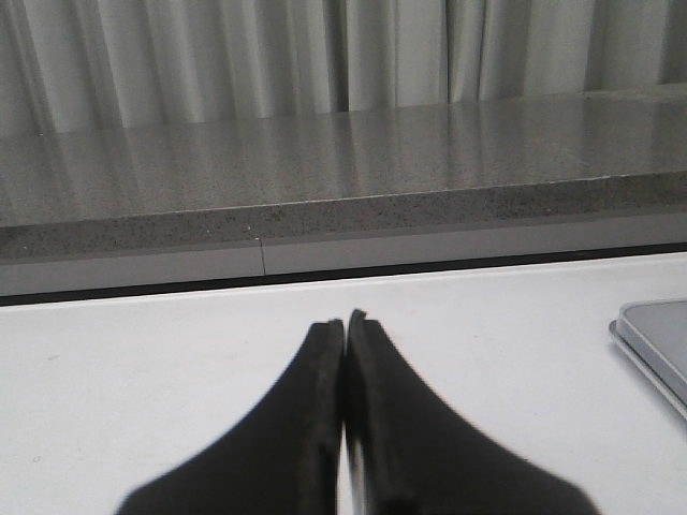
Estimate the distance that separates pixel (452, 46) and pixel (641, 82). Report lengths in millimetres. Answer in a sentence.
I'd say 422 mm.
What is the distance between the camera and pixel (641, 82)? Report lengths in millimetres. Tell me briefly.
Maybe 1147 mm.
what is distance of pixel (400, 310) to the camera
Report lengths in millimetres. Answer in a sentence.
I'd say 520 mm.
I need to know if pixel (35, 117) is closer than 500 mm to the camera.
No
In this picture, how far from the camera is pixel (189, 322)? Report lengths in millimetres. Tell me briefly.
About 533 mm.
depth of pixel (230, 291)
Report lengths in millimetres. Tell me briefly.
About 588 mm.
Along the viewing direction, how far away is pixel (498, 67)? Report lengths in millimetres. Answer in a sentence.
Pixel (498, 67) sits about 1126 mm away.
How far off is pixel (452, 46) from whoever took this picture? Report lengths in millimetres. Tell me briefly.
1109 mm from the camera.
